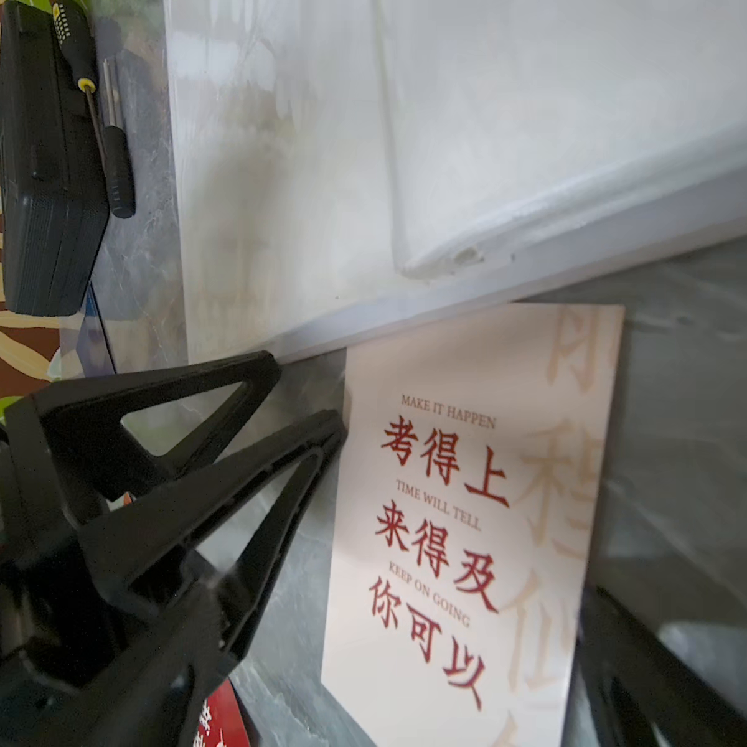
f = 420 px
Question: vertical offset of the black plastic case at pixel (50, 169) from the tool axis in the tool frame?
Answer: Up 0.073 metres.

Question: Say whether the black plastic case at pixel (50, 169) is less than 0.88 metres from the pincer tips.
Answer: Yes.

